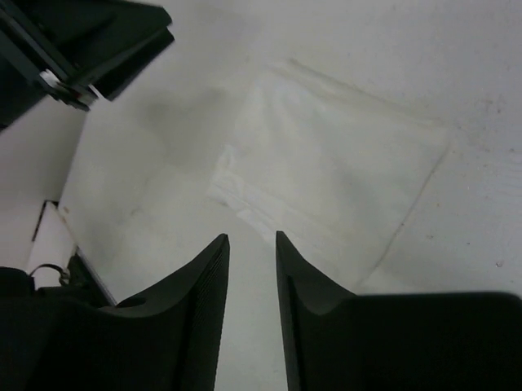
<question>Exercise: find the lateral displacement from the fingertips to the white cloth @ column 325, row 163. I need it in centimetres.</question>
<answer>right by 5.3</answer>
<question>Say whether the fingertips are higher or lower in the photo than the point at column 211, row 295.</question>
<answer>higher</answer>
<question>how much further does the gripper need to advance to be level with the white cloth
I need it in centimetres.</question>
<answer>9.7</answer>
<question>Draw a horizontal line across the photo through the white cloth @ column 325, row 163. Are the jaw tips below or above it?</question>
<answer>below</answer>
